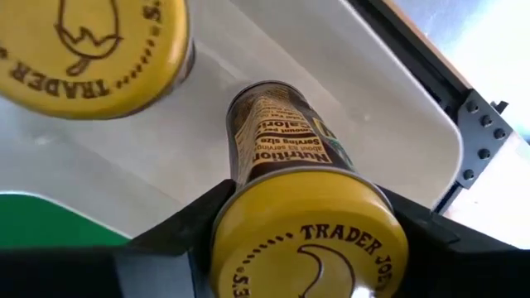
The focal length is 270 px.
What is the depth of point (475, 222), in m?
0.27
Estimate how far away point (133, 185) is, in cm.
18.1
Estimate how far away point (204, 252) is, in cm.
7.1
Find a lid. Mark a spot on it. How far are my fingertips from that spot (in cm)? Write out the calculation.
Where the fingertips would meet: pixel (290, 193), depth ~ 10.9 cm
Lid: pixel (310, 242), depth ~ 6.3 cm
Forward = object depth - fingertip depth = 6.3 - 10.9 = -4.6 cm
Right of the fingertips ~ 0.0 cm
Down from the fingertips ~ 0.4 cm
Distance = sqrt(forward**2 + right**2 + down**2) = sqrt((-4.6)**2 + 0.0**2 + 0.4**2) = 4.6 cm
